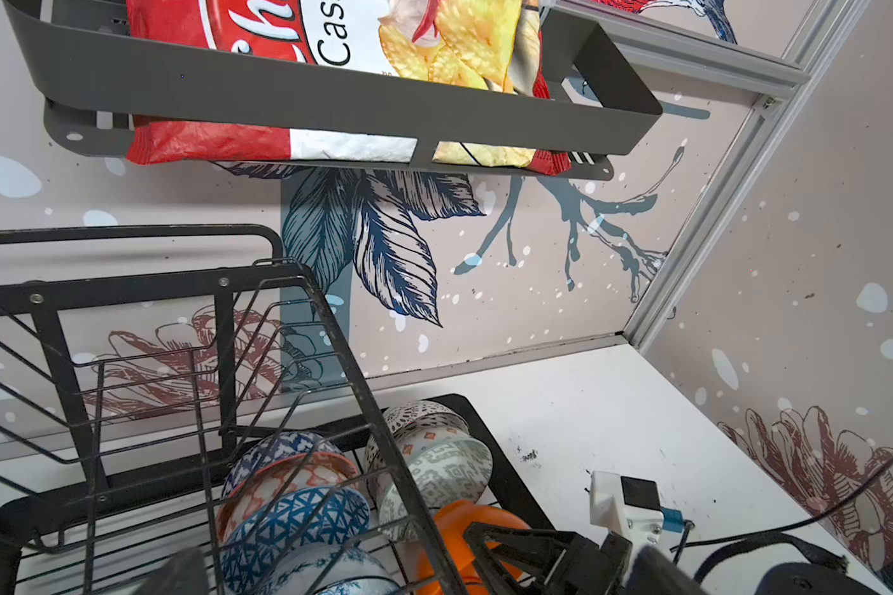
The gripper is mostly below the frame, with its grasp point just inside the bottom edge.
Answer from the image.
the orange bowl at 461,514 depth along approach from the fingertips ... 18.9 centimetres
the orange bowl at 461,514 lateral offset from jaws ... right 4.2 centimetres
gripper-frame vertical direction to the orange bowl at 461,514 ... down
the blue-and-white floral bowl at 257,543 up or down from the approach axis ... down
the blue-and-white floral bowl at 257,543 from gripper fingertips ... 25.3 centimetres
